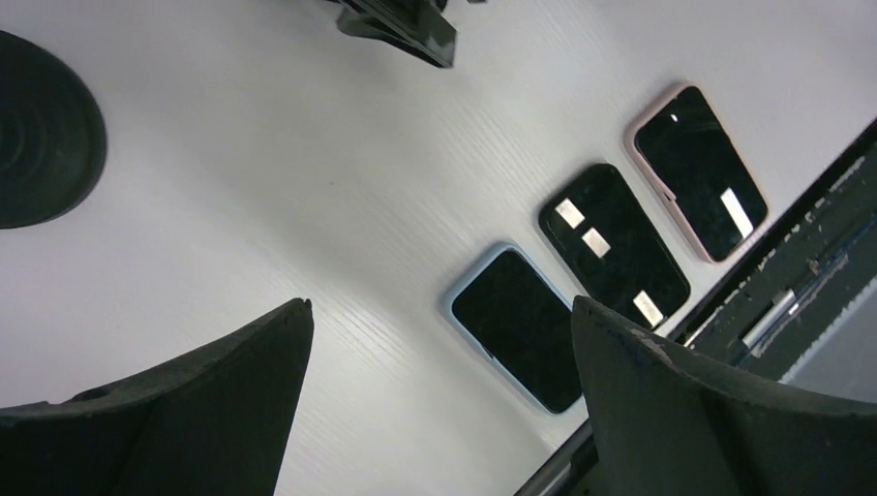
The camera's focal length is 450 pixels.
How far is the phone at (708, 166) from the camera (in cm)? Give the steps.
Real span ≈ 7.7 cm
Endpoints: (661, 199), (735, 149)
Span in pixels = √((735 − 661)² + (199 − 149)²) = 89 px
Depth = focal length × real span ÷ span in pixels = 450 × 7.7 ÷ 89 = 38.9 cm
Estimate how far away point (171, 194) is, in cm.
28.6
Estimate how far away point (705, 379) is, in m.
0.079
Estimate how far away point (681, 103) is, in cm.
35.1
